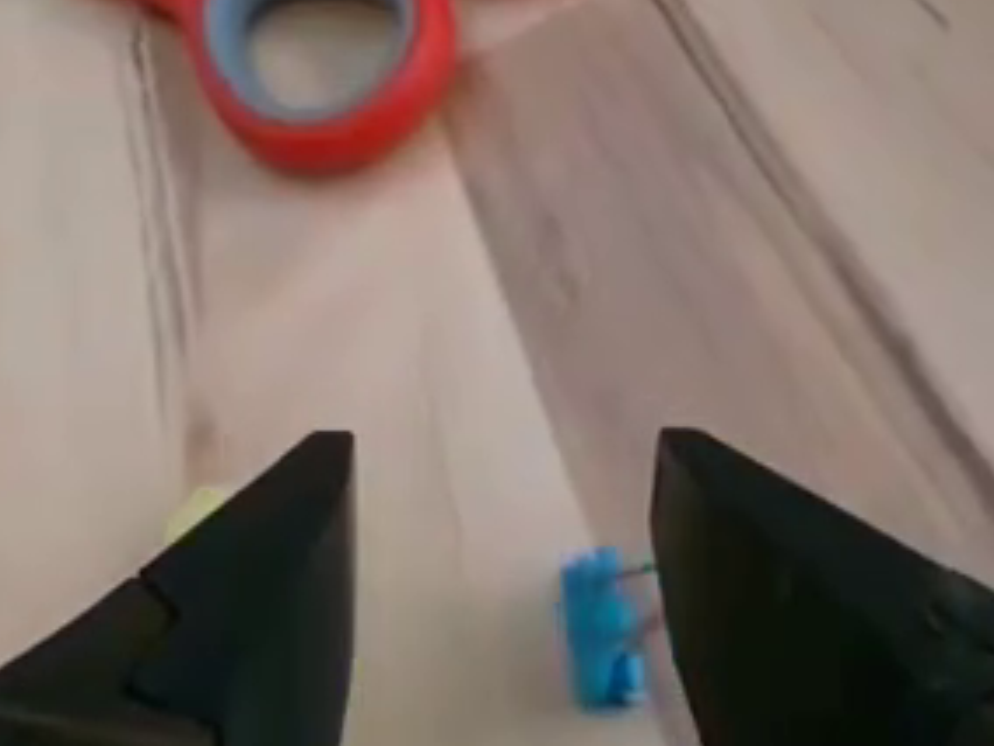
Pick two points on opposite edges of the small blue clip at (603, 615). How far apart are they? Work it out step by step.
Actual size ≈ 1.7 cm
Edges: (603, 548), (603, 709)
Size in the image = 709 - 548 = 161 px
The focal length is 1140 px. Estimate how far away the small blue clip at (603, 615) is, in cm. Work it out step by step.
Distance = focal length * actual size / size in the image = 1140 * 1.7 / 161 = 12.0 cm
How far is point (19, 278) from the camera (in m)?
0.183
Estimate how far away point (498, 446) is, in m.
0.141
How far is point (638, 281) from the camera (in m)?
0.144
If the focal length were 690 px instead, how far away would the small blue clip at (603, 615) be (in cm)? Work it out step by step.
Distance = focal length * actual size / size in the image = 690 * 1.7 / 161 = 7.3 cm
